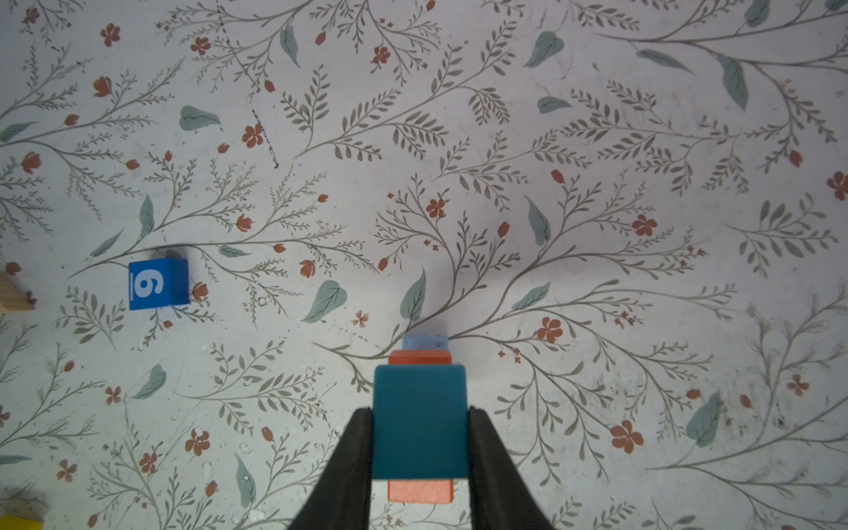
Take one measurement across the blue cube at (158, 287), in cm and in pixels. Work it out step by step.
Physical size ≈ 2.9 cm
Edge pixels: (155, 259), (160, 306)
Apparent size = √((160 - 155)² + (306 - 259)²) = 47 px
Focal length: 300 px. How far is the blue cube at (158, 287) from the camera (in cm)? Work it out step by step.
Distance from the camera = focal length × physical size / apparent size = 300 × 2.9 / 47 = 18.5 cm
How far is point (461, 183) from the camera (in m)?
0.205
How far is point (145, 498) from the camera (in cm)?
19.6
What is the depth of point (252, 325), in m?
0.203
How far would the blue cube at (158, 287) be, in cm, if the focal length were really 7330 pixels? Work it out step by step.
Distance from the camera = focal length × physical size / apparent size = 7330 × 2.9 / 47 = 452.3 cm
